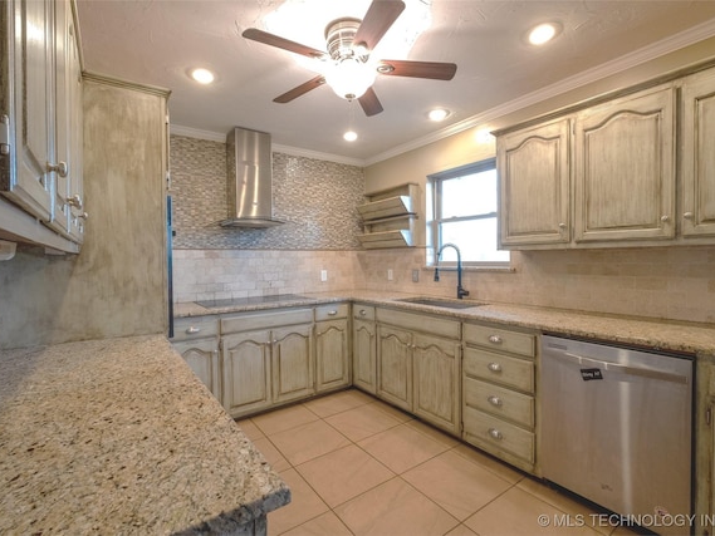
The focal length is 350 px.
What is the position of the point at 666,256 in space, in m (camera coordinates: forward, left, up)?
(1.93, -1.75, 0.06)

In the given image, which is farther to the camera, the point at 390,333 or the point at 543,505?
the point at 390,333

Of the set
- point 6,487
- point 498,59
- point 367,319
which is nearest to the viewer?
point 6,487

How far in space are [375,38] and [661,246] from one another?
5.71 feet

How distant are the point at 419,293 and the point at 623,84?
218 cm

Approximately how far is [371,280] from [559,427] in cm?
254

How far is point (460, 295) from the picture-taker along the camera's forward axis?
299 cm

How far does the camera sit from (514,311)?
7.54 ft

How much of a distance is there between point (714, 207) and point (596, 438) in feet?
3.96

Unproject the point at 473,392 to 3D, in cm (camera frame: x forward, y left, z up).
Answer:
(224, -75, -81)

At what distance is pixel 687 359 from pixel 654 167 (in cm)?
96

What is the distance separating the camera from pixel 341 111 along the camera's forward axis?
9.07ft

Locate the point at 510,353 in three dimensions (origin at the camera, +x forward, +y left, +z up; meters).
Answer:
(2.02, -0.90, -0.50)

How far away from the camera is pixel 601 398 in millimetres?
1639

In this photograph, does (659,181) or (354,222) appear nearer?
(659,181)

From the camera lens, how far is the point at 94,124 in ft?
5.38

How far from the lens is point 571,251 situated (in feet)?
7.68

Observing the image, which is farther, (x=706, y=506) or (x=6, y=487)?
(x=706, y=506)

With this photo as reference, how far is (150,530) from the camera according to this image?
49 cm

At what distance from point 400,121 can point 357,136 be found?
519 millimetres

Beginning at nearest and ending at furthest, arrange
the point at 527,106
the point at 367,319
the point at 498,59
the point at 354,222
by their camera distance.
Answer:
the point at 498,59
the point at 527,106
the point at 367,319
the point at 354,222

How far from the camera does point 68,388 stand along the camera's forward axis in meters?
1.08

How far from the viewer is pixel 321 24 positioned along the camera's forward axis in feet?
5.58
